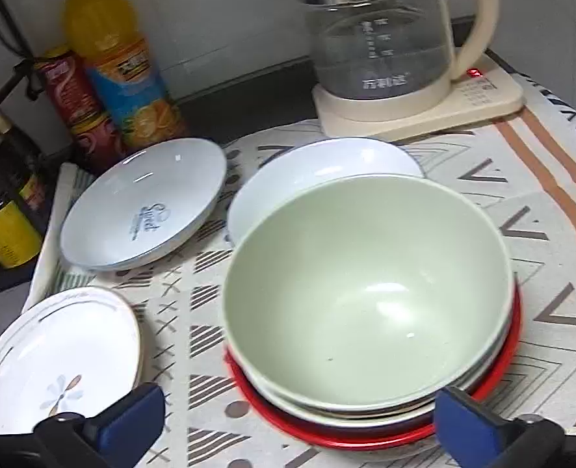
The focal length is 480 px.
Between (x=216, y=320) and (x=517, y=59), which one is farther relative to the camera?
(x=517, y=59)

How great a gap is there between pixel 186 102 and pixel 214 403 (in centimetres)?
42.2

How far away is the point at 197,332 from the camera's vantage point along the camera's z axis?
1.243 ft

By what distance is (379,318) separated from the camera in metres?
0.301

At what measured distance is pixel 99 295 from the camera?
1.333ft

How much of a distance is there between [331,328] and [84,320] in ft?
0.786

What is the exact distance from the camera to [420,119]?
0.461m

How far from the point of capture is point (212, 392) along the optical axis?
336mm

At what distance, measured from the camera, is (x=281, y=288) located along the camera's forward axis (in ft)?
0.948

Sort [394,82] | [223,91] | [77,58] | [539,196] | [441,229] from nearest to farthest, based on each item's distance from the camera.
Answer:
[441,229], [539,196], [394,82], [77,58], [223,91]

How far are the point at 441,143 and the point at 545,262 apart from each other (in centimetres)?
18.0

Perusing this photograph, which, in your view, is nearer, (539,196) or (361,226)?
(361,226)

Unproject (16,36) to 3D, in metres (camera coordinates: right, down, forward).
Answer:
(-0.342, -0.257, 0.506)

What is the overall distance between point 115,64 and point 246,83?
0.180 metres

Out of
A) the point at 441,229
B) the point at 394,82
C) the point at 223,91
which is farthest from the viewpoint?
the point at 223,91

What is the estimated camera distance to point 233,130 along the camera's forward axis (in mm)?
589

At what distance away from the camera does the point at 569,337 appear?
28.0 centimetres

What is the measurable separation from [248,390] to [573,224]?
28.2 centimetres

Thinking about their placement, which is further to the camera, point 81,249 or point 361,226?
point 81,249

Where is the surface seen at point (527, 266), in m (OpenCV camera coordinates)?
(0.179, 0.022, 0.330)

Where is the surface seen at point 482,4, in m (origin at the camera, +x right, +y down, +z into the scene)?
(0.197, -0.240, 0.431)

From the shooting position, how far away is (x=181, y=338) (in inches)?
14.94

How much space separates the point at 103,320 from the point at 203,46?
37.3 cm
